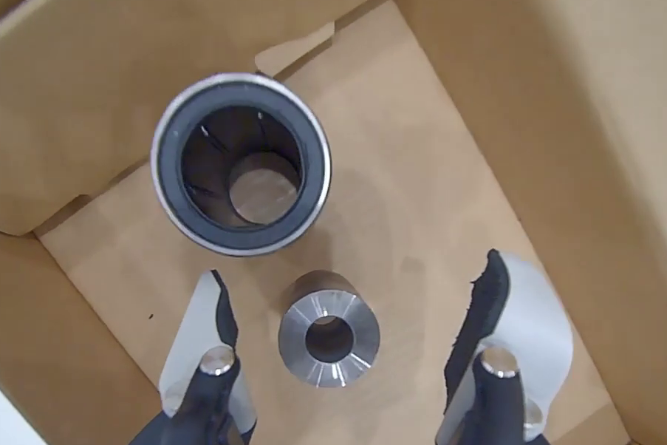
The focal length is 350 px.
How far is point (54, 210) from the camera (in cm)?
15.0
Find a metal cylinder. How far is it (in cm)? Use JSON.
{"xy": [241, 166], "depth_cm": 16.0}
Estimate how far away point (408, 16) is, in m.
0.149
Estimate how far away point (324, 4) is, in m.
0.139
